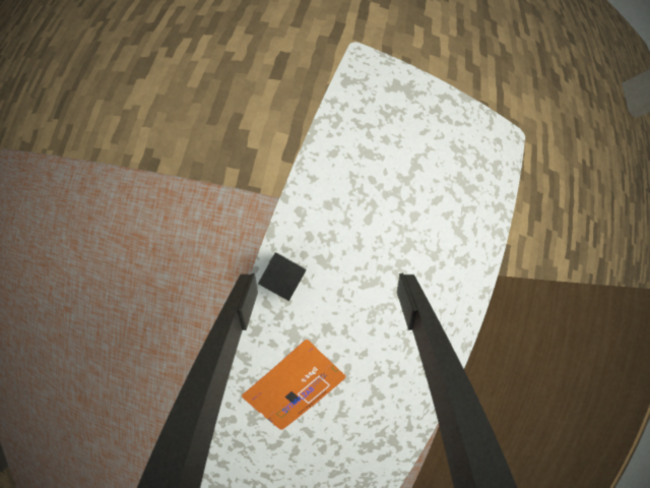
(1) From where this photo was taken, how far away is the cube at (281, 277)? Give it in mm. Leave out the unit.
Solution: 224
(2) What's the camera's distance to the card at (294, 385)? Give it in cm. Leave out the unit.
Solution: 25
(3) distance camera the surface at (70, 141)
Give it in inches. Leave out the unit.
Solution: 41
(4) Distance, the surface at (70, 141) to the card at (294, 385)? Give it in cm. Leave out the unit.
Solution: 163
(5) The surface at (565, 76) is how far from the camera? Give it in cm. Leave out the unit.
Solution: 140
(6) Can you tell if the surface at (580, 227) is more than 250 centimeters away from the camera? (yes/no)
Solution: No
